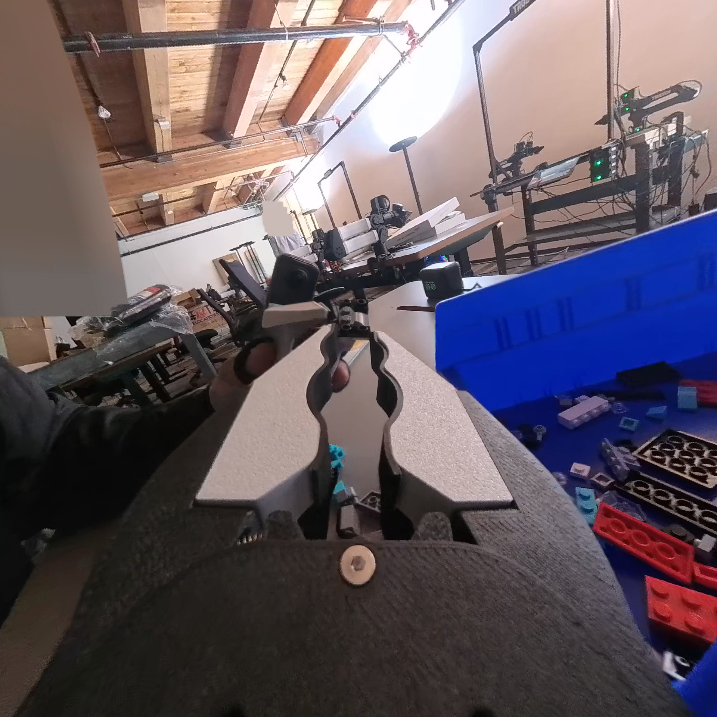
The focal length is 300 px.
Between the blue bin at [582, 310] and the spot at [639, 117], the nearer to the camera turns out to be the blue bin at [582, 310].
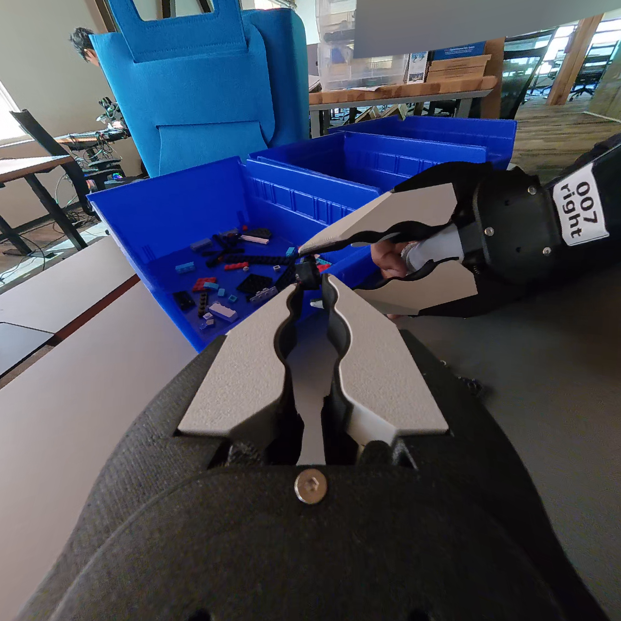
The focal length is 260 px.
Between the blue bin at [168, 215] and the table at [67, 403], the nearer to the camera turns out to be the table.
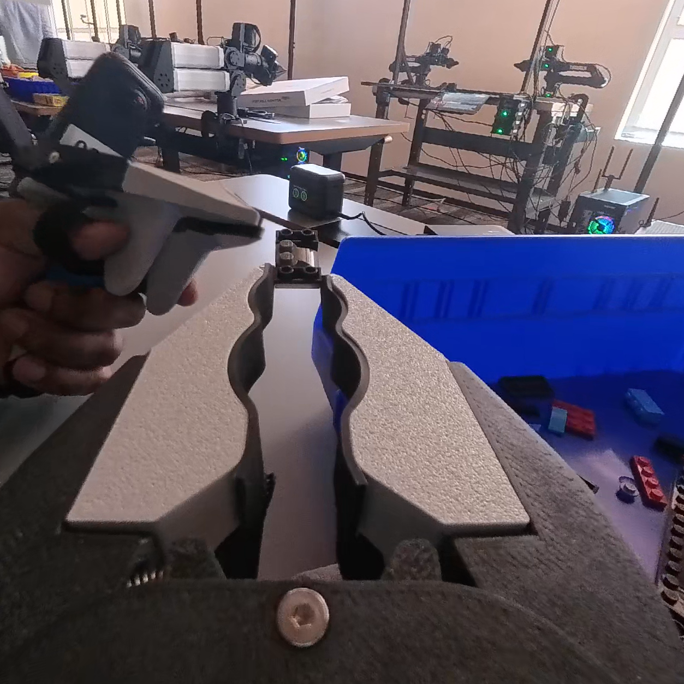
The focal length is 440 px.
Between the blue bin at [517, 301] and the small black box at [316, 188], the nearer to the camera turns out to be the blue bin.
